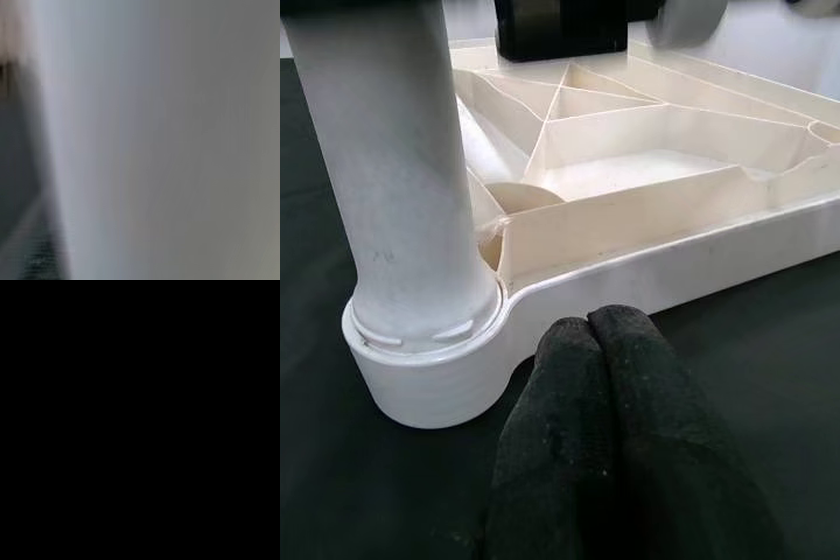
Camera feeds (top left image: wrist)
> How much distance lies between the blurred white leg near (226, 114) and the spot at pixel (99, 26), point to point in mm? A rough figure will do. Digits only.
17
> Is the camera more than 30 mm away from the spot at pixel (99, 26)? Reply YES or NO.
YES.
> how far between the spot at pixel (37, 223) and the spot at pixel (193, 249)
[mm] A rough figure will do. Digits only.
27
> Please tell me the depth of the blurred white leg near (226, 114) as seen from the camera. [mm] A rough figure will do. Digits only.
47
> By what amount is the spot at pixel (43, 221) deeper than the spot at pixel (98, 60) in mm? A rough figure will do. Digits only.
21
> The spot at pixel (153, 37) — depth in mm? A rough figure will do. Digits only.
45
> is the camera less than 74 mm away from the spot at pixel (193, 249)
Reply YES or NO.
YES.
